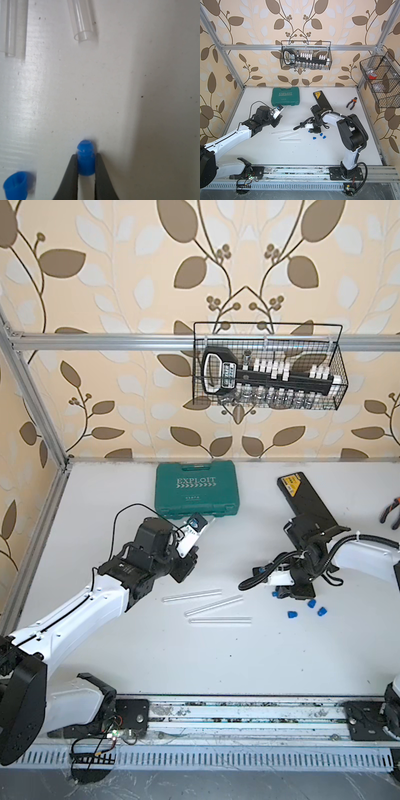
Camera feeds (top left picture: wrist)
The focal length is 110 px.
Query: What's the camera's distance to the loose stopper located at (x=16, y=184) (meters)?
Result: about 0.084 meters
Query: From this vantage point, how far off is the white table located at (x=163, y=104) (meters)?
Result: about 0.105 meters
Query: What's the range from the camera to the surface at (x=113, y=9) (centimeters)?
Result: about 8.9 centimeters
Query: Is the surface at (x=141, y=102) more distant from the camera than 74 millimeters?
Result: yes
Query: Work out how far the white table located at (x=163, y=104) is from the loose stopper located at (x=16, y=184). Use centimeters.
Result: about 13.8 centimeters
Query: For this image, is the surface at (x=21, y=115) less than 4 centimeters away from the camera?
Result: no
